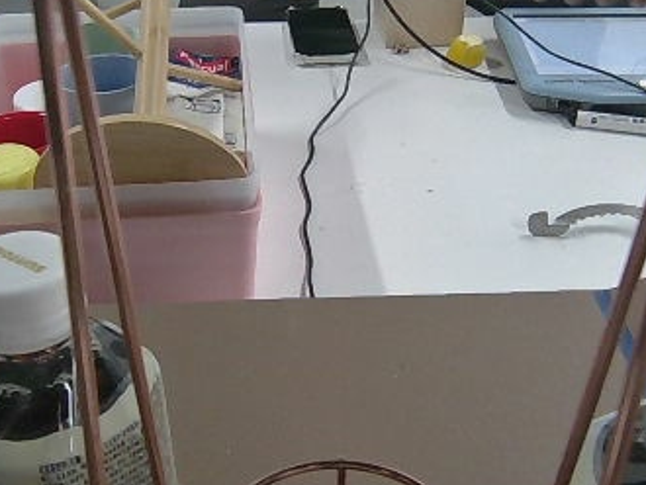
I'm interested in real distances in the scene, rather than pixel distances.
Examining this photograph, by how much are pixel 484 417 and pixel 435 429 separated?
1.08 inches

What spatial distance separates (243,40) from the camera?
819 millimetres

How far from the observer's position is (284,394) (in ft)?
1.608

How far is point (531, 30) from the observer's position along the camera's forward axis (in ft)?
3.519

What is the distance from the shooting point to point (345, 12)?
1.174 m

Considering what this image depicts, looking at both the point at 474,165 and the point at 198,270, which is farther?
the point at 474,165

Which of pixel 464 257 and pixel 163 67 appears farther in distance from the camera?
pixel 464 257

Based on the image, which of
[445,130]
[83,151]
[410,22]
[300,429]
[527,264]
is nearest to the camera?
[300,429]

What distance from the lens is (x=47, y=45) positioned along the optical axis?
0.121m

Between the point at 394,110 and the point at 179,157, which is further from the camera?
the point at 394,110

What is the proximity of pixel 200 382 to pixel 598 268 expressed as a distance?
0.394 m

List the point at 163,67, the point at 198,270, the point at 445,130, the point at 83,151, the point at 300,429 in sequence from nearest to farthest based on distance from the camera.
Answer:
the point at 300,429 → the point at 83,151 → the point at 198,270 → the point at 163,67 → the point at 445,130

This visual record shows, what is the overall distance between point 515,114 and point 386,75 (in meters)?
0.162

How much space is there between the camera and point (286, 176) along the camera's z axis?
2.836 feet

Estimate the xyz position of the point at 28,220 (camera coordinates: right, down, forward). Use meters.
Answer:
(-0.199, -0.015, 0.609)

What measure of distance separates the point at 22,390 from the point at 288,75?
84.9cm

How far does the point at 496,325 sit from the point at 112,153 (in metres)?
0.272

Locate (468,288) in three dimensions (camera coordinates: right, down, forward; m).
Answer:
(0.116, 0.037, 0.734)

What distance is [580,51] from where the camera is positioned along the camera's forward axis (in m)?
1.026

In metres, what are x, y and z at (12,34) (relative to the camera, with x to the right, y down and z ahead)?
(-0.300, -0.202, 0.867)

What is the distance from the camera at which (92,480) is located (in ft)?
0.545

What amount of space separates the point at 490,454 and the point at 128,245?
0.980 ft

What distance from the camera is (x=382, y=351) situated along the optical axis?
1.701 feet
